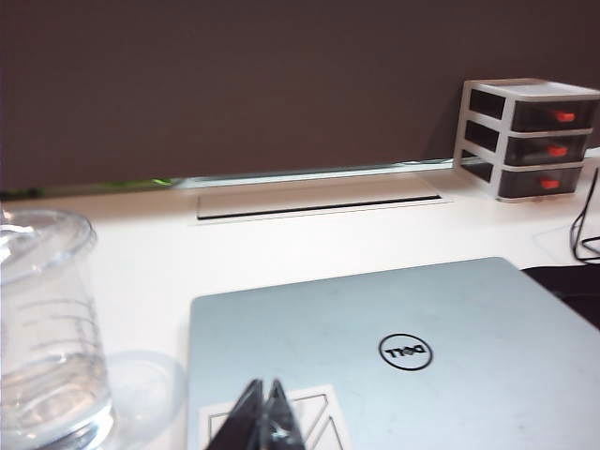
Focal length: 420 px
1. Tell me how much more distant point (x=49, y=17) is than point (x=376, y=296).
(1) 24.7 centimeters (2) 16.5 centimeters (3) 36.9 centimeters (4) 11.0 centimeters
(2)
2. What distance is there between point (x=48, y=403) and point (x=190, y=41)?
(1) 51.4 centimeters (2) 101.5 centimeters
(1)
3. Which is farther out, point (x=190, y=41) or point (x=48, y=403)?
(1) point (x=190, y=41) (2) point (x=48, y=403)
(1)
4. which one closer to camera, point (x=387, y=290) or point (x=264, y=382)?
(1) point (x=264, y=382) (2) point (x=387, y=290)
(1)
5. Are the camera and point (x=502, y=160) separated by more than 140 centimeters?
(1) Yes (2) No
(2)
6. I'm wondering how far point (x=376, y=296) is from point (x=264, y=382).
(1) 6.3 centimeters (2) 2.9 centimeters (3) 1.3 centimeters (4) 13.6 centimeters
(4)
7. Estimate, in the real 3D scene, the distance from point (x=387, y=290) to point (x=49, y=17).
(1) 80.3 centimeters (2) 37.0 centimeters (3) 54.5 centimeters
(3)
